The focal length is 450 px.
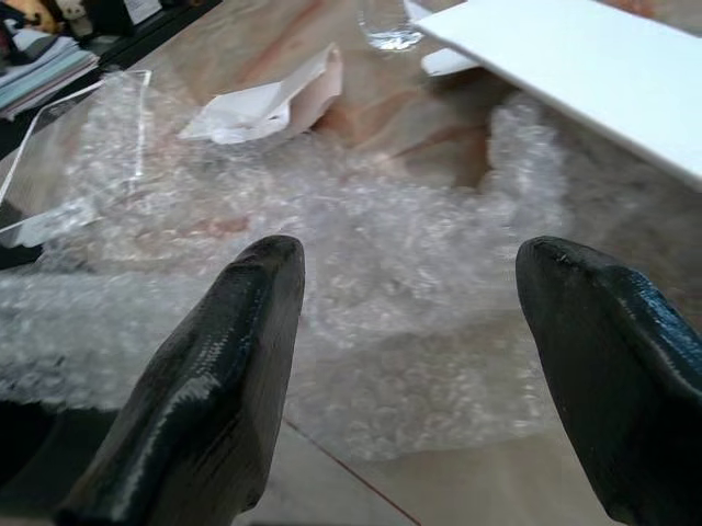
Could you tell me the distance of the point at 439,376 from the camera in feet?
0.486

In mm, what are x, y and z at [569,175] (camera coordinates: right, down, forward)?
(64, -25, 130)

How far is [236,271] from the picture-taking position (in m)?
0.074

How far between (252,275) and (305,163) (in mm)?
176

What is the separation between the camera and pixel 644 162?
0.119 meters

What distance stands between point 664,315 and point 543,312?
2.6cm

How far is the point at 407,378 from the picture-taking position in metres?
0.151

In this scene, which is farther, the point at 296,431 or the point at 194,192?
the point at 194,192

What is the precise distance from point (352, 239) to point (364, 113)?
0.349ft

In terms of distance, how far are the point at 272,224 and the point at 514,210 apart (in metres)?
0.114

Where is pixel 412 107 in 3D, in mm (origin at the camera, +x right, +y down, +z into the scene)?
(35, -85, 248)

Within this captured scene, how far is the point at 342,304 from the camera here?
0.164 m

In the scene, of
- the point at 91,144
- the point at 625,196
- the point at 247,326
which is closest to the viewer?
the point at 247,326

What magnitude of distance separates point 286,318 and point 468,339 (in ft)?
0.289

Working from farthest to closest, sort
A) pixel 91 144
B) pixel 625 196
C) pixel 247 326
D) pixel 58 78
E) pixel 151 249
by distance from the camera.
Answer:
pixel 58 78, pixel 91 144, pixel 151 249, pixel 625 196, pixel 247 326

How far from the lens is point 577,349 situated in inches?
2.89

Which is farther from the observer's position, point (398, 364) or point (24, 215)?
point (24, 215)

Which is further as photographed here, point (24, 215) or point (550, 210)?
point (24, 215)

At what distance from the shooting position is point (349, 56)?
1.018ft

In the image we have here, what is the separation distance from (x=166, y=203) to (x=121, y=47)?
90.7 cm

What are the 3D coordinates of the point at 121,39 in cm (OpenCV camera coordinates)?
(-49.2, -47.0, 94.6)

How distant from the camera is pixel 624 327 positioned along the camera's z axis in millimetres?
62

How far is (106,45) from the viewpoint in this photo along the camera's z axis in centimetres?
94.1
